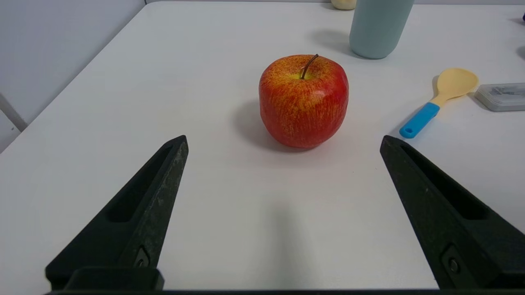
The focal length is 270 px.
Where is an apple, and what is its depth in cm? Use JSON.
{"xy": [303, 83], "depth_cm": 20.3}
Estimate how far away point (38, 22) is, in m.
0.292
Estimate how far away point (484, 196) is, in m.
0.208
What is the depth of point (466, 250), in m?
0.072
